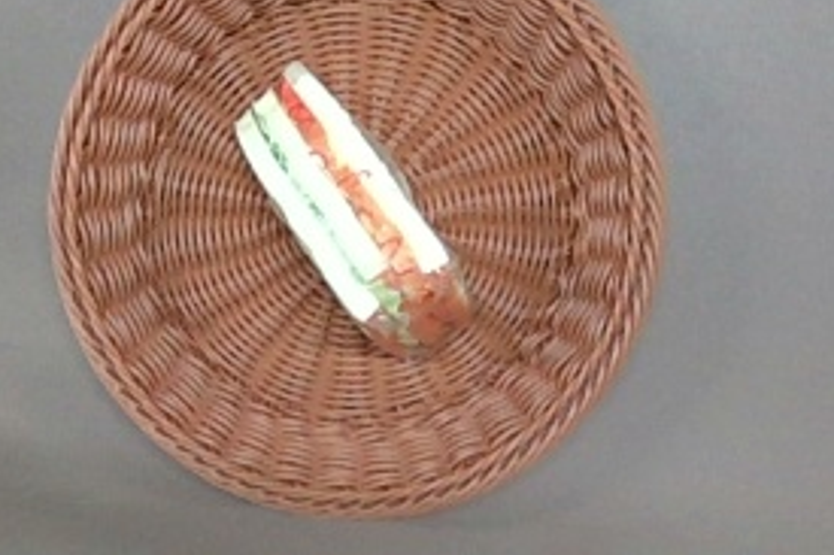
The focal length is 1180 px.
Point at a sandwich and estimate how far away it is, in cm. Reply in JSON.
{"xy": [344, 204], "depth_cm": 52.0}
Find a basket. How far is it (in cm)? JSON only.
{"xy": [165, 338], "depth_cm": 61.1}
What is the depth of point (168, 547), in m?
0.651
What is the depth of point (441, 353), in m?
0.614
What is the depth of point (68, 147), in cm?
55.9
